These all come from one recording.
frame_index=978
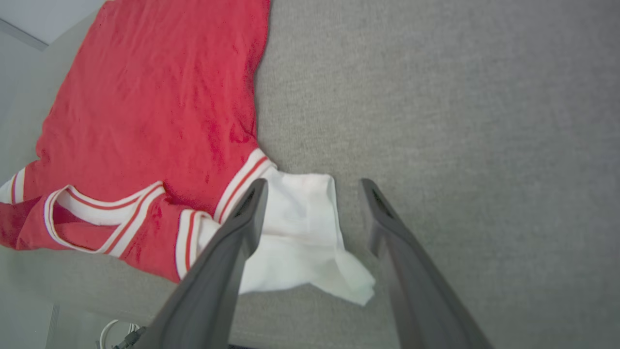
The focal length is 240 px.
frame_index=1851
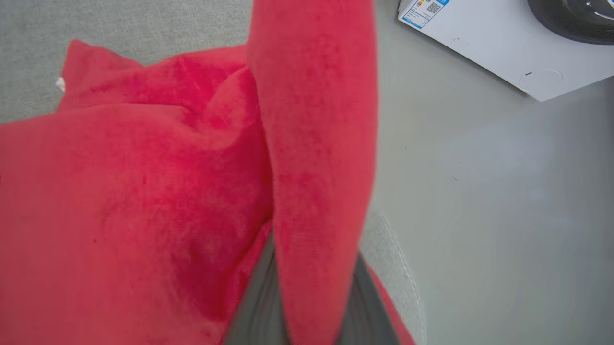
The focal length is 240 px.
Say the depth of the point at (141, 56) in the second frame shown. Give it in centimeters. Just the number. 15.0
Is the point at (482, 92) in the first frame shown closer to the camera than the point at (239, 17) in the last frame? Yes.
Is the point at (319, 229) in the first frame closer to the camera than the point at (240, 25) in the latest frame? Yes.
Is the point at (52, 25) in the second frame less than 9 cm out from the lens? No.
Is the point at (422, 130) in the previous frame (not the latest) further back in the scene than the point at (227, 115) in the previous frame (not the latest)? No.
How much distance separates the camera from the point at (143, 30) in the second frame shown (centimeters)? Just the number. 15.5
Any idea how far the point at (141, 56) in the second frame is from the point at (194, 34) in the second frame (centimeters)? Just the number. 4.0
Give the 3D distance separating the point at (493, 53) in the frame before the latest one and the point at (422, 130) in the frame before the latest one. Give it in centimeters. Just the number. 6.3
